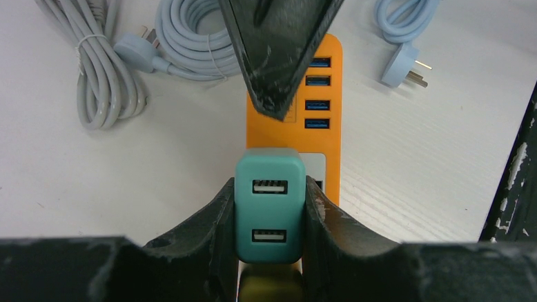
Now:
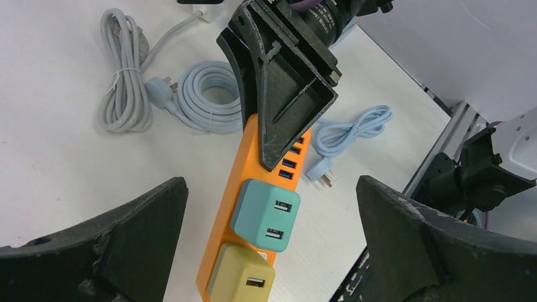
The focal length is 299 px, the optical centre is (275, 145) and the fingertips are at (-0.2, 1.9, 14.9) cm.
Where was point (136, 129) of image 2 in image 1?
[129, 113]
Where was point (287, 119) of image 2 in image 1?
[287, 5]
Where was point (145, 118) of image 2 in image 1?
[132, 94]
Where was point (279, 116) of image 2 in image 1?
[265, 4]
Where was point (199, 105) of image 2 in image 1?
[190, 46]
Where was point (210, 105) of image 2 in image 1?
[203, 39]
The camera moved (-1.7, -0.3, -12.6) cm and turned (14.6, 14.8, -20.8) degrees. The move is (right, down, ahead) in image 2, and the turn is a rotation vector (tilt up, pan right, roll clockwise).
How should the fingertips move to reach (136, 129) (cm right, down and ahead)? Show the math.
Same point in image 1: (129, 113)
Lens distortion: small
Without the rotation = (129, 113) rotated by (-14.6, -14.8, 20.8) degrees = (34, 116)
Parallax in x = 34 - 136 = -102 px
Pixels from centre = 34 - 275 = -241 px
Depth = (focal length * move right - pixels from centre * move ahead) / parallax = (299 * (-1.7) - (-241) * (-12.6)) / (-102) = (-508.3 - 3036.6) / (-102) = -3544.9 / (-102) = 34.8 cm
Right of the camera = (x - centre x) * depth / focal length = (136 - 275) * 34.8 / 299 = -16.2 cm
Down from the camera = (y - centre y) * depth / focal length = (129 - 145) * 34.8 / 299 = -1.9 cm
Offset = (right, down, depth) - fingertips = (-16.2, -1.9, 34.8) - (-0.2, 1.9, 14.9) = (-16.0, -3.8, 19.9) cm
If I closed now, would that point be between the fingertips? no
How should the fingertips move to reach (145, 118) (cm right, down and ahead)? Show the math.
Same point in image 1: (132, 94)
Lens distortion: small
Without the rotation = (132, 94) rotated by (-14.6, -14.8, 20.8) degrees = (49, 99)
Parallax in x = 49 - 145 = -96 px
Pixels from centre = 49 - 275 = -226 px
Depth = (focal length * move right - pixels from centre * move ahead) / parallax = (299 * (-1.7) - (-226) * (-12.6)) / (-96) = (-508.3 - 2847.6) / (-96) = -3355.9 / (-96) = 35.0 cm
Right of the camera = (x - centre x) * depth / focal length = (145 - 275) * 35.0 / 299 = -15.2 cm
Down from the camera = (y - centre y) * depth / focal length = (118 - 145) * 35.0 / 299 = -3.2 cm
Offset = (right, down, depth) - fingertips = (-15.2, -3.2, 35.0) - (-0.2, 1.9, 14.9) = (-15.0, -5.1, 20.1) cm
If I closed now, would that point be between the fingertips? no
